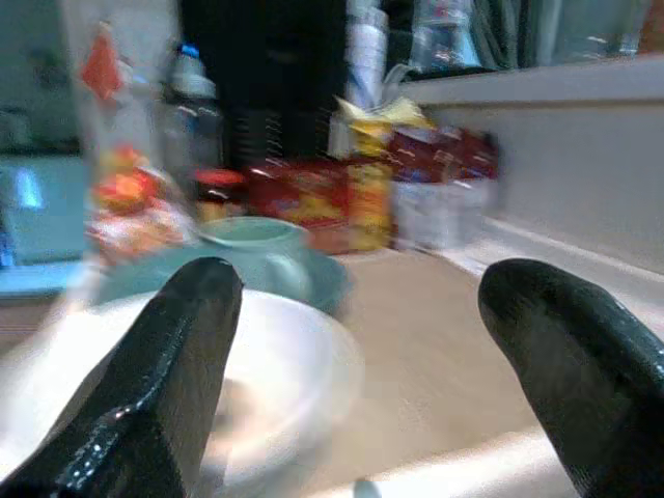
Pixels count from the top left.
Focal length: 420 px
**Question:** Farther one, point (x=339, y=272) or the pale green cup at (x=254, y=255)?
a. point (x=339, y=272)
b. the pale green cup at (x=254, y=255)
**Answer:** a. point (x=339, y=272)

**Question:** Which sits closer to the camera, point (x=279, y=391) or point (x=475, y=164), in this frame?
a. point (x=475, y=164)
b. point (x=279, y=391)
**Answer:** b. point (x=279, y=391)

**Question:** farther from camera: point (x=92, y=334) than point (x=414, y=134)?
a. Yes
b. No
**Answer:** b. No

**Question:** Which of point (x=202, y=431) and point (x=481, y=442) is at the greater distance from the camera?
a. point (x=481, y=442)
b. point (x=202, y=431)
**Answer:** a. point (x=481, y=442)

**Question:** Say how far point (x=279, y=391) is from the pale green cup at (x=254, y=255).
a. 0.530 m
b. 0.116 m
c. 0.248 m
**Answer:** b. 0.116 m

